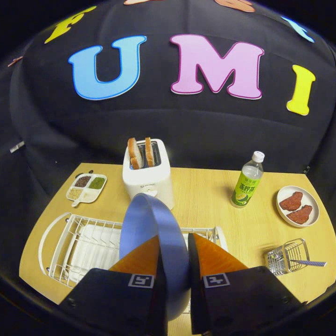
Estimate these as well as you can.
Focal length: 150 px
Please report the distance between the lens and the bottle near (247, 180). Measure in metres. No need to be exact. Approximately 0.36 m.
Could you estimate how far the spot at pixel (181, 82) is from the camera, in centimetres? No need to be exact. About 44 cm.
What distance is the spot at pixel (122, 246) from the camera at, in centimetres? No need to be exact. Depth: 22 cm.
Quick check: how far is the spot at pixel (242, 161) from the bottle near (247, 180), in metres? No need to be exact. 0.34 m
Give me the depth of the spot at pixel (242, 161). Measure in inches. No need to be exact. It's roughly 26 in from the lens.
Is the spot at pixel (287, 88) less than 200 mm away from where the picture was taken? no
